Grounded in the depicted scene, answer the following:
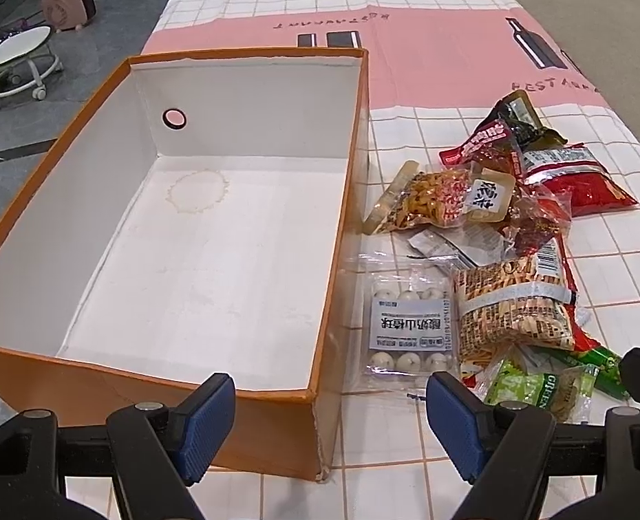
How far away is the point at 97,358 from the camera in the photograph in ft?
1.128

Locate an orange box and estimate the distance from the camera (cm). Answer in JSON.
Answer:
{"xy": [134, 380], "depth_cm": 20.2}

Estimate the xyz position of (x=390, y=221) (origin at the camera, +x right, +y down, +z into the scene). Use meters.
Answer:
(0.056, -0.031, 0.409)

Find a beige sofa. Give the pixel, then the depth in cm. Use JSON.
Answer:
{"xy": [636, 29], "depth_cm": 67.5}

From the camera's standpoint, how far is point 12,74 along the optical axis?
143.8 cm

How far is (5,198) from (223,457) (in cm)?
116.7

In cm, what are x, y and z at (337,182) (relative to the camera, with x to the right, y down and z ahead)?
(1.5, -6.7, 44.4)

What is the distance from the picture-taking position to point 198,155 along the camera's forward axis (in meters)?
0.484

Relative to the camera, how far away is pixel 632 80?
0.571 metres

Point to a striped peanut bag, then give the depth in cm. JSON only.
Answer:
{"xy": [517, 307], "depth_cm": 28.4}

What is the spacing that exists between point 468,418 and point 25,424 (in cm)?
9.0

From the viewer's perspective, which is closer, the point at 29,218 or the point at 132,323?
the point at 29,218

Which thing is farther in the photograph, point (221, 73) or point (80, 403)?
point (221, 73)

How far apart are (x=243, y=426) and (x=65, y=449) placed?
145 millimetres

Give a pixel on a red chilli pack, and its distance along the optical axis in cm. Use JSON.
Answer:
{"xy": [578, 180], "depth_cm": 40.2}

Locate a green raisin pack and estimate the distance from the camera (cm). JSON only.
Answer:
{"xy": [537, 386], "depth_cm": 26.3}

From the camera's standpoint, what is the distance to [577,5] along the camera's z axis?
0.735 metres

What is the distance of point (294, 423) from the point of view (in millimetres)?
211

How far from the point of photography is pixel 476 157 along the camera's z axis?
42.3cm

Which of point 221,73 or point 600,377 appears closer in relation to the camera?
point 600,377

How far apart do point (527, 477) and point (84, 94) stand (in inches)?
65.39

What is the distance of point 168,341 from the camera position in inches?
13.85
